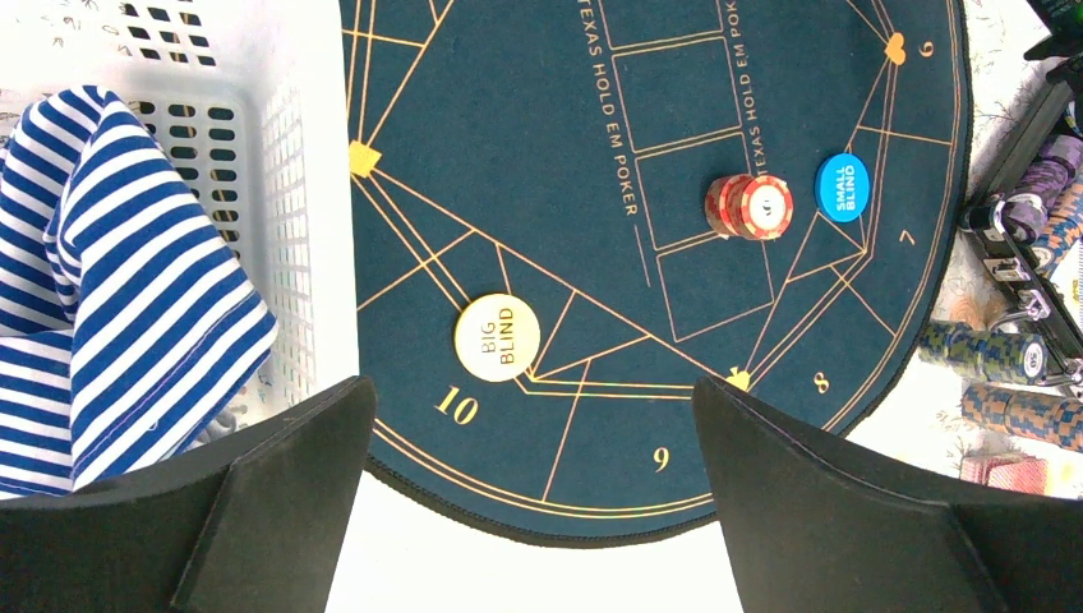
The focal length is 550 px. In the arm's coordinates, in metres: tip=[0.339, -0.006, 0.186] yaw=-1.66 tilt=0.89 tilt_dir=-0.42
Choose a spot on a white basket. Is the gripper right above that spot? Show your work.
White basket: pixel (224, 67)
Spot straight below the gripper: (426, 331)
Gap right in the image ≈ -0.093 m
Gap up in the image ≈ 0.123 m
Image right, in the arm's axes = (cos(yaw), sin(yaw)) = (cos(-1.66), sin(-1.66)) = (-0.089, -0.996)
Image up, in the arm's axes = (-sin(yaw), cos(yaw)) = (0.996, -0.089)
Move = gap right × image right + gap up × image up = -0.093 × (-0.089, -0.996) + 0.123 × (0.996, -0.089) = (0.131, 0.082) m
Target = tip + move = (0.339, -0.006) + (0.131, 0.082) = (0.470, 0.076) m
Length of the move = √(0.131² + 0.082²) = 0.155 m
Lined up (within 0.02 m)? 0.155 ≥ 0.02, so no
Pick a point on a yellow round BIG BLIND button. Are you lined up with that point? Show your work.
Yellow round BIG BLIND button: pixel (498, 331)
Spot straight below the gripper: (426, 331)
Gap right in the image ≈ 0.040 m
Gap up in the image ≈ 0.000 m
Image right, in the arm's axes = (cos(yaw), sin(yaw)) = (cos(-1.66), sin(-1.66)) = (-0.089, -0.996)
Image up, in the arm's axes = (-sin(yaw), cos(yaw)) = (0.996, -0.089)
Move = gap right × image right + gap up × image up = 0.040 × (-0.089, -0.996) + 0.000 × (0.996, -0.089) = (-0.004, -0.040) m
Target = tip + move = (0.339, -0.006) + (-0.004, -0.040) = (0.335, -0.046) m
Length of the move = √((-0.004)² + (-0.040)²) = 0.040 m
Lined up (within 0.02 m)? 0.040 ≥ 0.02, so no
